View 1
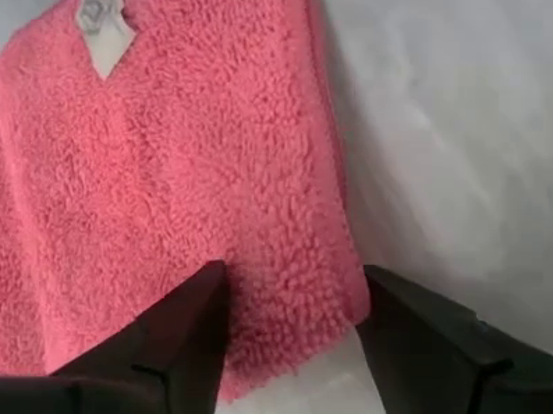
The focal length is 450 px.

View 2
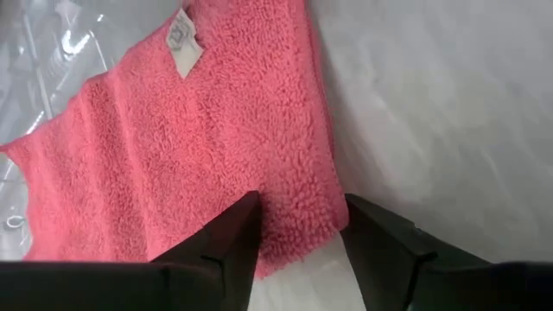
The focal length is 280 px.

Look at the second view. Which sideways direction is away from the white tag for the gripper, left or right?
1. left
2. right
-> 2.
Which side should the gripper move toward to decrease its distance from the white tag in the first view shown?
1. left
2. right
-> 1.
